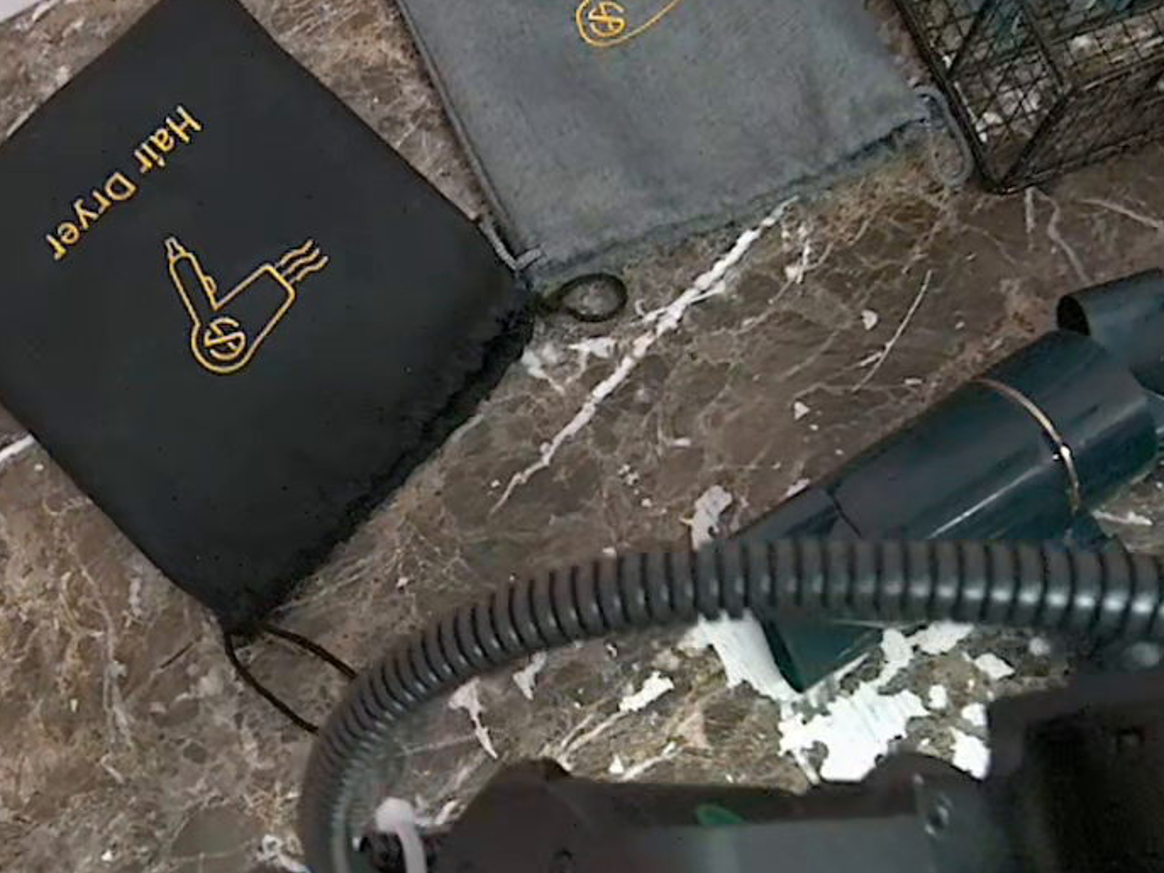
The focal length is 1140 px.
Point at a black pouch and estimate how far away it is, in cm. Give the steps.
Position in the image: (194, 272)
Endpoints: (36, 111), (400, 481)
Span in pixels = √((400 - 36)² + (481 - 111)²) = 519 px
Actual span ≈ 24.0 cm
Distance from the camera = focal length · actual span / span in pixels = 1140 · 24.0 / 519 = 52.7 cm
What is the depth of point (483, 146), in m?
0.518
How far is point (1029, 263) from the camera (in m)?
0.512
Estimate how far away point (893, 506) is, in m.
0.427
